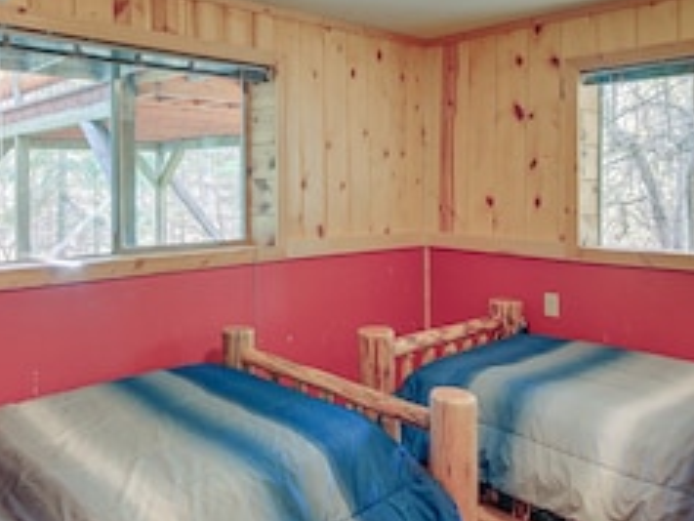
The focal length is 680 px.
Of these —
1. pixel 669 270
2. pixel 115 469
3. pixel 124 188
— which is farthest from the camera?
pixel 669 270

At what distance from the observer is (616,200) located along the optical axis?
3.41m

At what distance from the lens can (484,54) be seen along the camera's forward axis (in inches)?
143

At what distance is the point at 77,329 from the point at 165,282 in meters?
0.41

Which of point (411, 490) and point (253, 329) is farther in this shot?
point (253, 329)

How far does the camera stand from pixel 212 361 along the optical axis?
2933 millimetres

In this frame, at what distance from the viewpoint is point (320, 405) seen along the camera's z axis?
221cm

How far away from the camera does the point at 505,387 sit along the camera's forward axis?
8.88ft

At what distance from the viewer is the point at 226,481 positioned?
5.64ft

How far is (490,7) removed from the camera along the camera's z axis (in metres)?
3.22

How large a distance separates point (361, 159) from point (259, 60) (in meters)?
0.83

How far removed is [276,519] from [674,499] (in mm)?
1254

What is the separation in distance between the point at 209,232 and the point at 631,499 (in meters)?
1.86

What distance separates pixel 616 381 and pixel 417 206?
147cm

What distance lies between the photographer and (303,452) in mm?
1892

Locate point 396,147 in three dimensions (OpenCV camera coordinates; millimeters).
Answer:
(232, -640, 3752)

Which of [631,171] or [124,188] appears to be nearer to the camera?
[124,188]

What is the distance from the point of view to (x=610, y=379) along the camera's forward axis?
282 centimetres

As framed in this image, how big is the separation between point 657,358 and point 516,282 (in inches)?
29.1

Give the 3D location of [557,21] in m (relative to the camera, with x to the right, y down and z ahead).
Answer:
(0.98, -1.17, 3.36)

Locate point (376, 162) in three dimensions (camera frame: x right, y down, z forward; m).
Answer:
(0.12, -0.54, 3.64)

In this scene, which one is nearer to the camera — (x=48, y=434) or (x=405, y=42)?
(x=48, y=434)

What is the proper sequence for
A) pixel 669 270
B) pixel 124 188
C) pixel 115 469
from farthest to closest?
1. pixel 669 270
2. pixel 124 188
3. pixel 115 469
